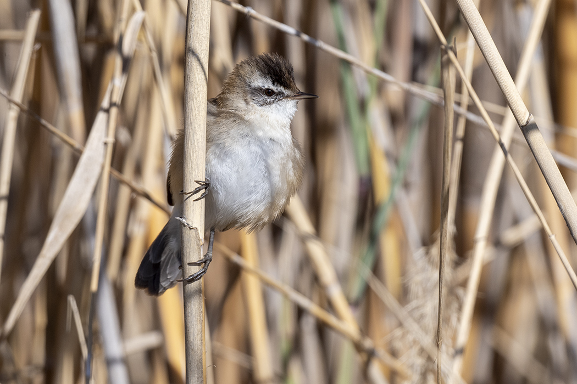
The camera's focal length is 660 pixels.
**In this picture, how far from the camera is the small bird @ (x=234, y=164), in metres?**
0.263 meters

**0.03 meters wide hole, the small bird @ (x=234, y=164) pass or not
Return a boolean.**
false

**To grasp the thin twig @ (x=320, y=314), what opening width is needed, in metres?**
0.005 meters

